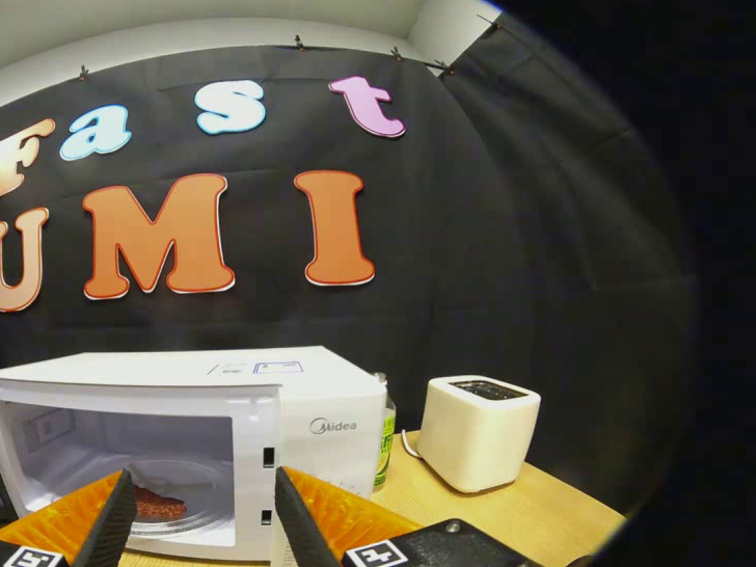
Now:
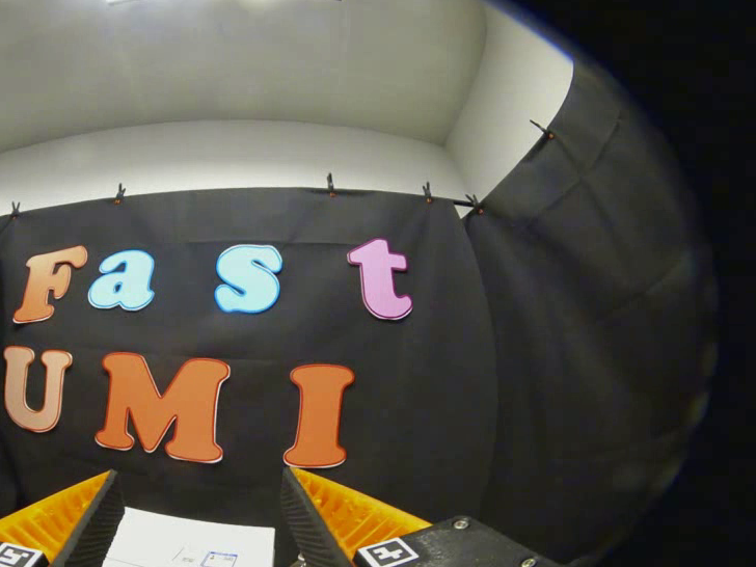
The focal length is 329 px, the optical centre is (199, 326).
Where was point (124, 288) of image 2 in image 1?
[98, 137]
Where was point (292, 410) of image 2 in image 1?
[304, 219]
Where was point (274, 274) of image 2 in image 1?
[257, 100]
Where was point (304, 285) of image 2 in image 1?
[290, 108]
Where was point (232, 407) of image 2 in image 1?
[235, 220]
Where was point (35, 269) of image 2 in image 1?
[1, 152]
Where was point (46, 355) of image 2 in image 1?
[20, 220]
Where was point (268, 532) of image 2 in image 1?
[318, 348]
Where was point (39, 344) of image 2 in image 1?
[12, 213]
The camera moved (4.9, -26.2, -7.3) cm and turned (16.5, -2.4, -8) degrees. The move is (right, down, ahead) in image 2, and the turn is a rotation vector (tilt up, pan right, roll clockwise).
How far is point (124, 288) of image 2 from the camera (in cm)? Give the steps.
In image 1: (98, 137)
Lens distortion: too large to triangulate
Depth ~ 95.6 cm
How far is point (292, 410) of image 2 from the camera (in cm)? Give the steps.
In image 1: (304, 219)
Lens distortion: too large to triangulate
Depth ~ 76.0 cm
